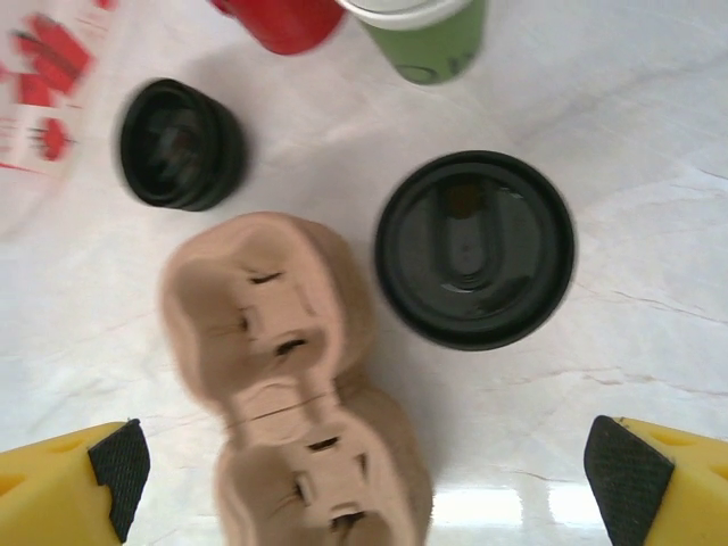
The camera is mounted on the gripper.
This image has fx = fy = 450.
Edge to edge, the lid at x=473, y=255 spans 3.3 in.
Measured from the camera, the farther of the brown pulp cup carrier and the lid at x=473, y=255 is the brown pulp cup carrier.
